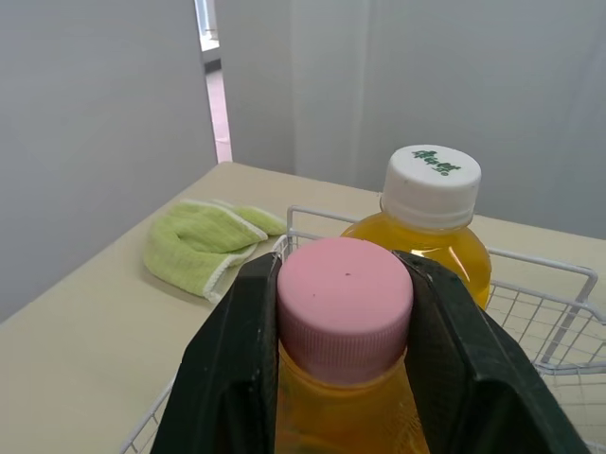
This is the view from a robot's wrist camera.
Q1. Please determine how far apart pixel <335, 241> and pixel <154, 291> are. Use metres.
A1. 0.419 metres

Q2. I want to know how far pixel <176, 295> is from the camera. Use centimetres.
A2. 45.2 centimetres

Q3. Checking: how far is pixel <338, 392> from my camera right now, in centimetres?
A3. 8.3 centimetres

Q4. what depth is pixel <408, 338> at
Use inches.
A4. 3.2 inches

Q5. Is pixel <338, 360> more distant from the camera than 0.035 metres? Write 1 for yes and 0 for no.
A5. 1

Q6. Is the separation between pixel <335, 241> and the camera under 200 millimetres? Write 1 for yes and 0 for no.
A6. 1

